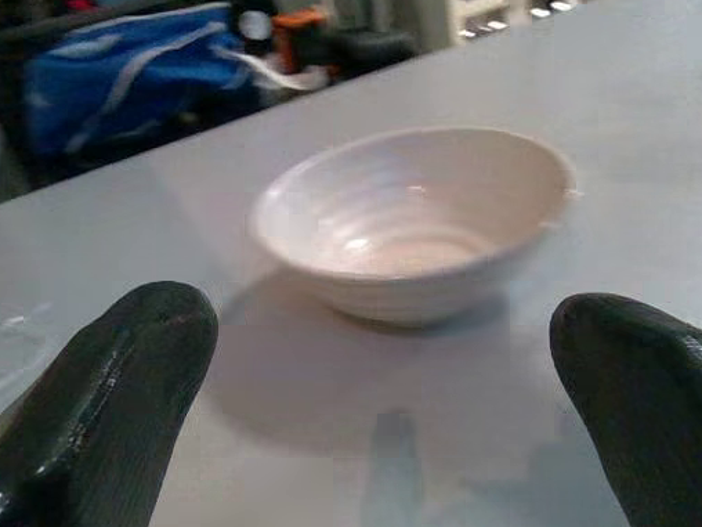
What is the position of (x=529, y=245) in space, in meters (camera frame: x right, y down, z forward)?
(0.074, -0.007, 0.236)

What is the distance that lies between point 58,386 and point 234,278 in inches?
11.57

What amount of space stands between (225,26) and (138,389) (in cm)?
81.5

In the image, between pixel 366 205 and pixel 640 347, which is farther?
pixel 366 205

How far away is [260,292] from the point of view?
33.6 centimetres

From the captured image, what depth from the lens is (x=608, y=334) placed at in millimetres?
86

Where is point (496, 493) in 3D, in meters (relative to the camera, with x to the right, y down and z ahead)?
(0.053, 0.083, 0.207)

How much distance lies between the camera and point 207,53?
0.75m

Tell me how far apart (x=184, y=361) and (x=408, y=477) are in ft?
0.51

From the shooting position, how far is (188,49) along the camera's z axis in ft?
2.38

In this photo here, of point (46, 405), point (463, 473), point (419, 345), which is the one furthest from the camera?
point (419, 345)

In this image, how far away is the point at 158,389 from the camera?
79mm

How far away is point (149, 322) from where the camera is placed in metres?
0.08

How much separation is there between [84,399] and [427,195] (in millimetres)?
289

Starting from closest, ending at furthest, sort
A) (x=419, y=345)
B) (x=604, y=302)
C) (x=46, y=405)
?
(x=46, y=405), (x=604, y=302), (x=419, y=345)

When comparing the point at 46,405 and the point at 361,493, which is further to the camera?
the point at 361,493

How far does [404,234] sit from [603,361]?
0.25 meters

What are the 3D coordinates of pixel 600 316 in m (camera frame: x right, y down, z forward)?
(0.039, 0.008, 0.089)

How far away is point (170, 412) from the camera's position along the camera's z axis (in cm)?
8.5

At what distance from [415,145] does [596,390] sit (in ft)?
0.85

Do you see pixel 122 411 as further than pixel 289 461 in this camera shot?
No

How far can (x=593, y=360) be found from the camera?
0.296 ft

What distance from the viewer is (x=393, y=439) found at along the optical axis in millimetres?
235
